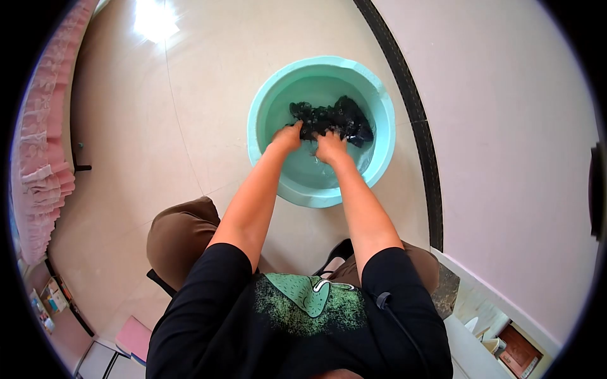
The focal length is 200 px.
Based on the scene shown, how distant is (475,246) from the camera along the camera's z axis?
0.53 metres

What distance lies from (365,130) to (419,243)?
580 millimetres

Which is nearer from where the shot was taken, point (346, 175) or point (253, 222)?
point (253, 222)

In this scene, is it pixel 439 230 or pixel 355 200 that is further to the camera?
pixel 439 230

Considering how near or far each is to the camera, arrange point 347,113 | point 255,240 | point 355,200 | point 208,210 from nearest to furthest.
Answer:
point 255,240
point 355,200
point 208,210
point 347,113

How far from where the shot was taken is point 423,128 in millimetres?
578

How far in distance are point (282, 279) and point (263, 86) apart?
1.370 ft

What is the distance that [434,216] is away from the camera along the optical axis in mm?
683

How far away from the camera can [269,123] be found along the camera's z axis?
20.85 inches

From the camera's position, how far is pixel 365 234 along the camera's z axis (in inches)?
13.69

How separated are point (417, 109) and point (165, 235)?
2.547 feet

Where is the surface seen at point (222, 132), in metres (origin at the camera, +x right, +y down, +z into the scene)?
(-0.281, -0.194, 0.578)

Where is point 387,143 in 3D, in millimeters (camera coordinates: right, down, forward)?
(212, -126, 479)

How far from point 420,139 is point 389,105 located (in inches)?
10.58

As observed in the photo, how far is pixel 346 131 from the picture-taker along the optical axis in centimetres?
53.1

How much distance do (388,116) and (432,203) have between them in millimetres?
448

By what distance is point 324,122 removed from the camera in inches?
20.82

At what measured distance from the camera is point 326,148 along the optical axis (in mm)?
484

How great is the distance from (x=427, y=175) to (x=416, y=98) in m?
0.30

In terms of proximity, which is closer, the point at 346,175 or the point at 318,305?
the point at 318,305

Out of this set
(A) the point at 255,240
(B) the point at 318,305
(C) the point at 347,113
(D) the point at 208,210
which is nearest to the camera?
(B) the point at 318,305

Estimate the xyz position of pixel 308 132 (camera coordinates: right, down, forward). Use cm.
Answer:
(0.3, -16.4, 52.5)

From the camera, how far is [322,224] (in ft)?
2.19
